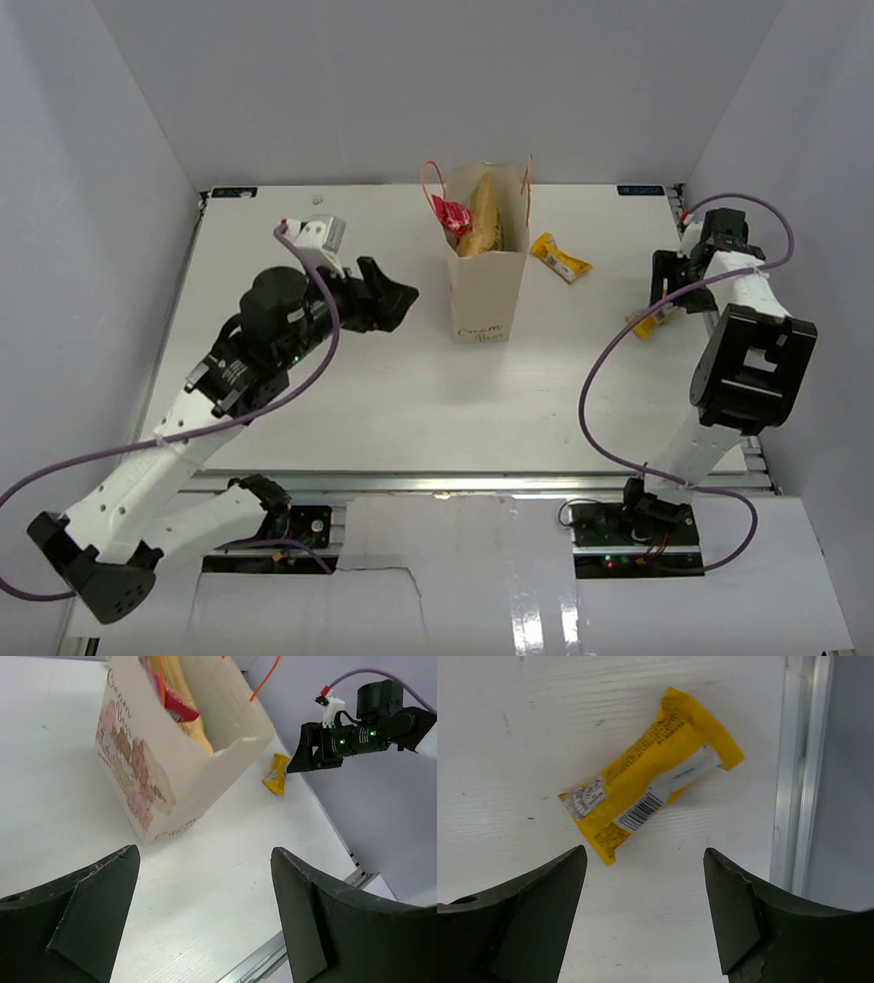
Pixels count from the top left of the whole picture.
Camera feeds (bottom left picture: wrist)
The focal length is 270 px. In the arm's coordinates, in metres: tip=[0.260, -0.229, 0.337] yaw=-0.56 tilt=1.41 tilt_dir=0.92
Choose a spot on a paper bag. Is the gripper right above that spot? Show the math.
Paper bag: at (171, 751)
Where the gripper would land: (108, 924)
Gap right in the picture: about 0.000 m
Gap up in the picture: about 0.147 m
Picture right, in the arm's axes = (cos(yaw), sin(yaw)) = (cos(-0.56), sin(-0.56)) = (0.847, -0.531)
Picture up, in the arm's axes = (-sin(yaw), cos(yaw)) = (0.531, 0.847)
Move = gap right * picture right + gap up * picture up = 0.000 * (0.847, -0.531) + 0.147 * (0.531, 0.847) = (0.078, 0.125) m
Target = tip + move = (0.260, -0.229) + (0.078, 0.125) = (0.338, -0.104) m
Distance to move = sqrt(0.078^2 + 0.125^2) = 0.147 m
Lined up (within 0.02 m)? 0.147 >= 0.02, so no
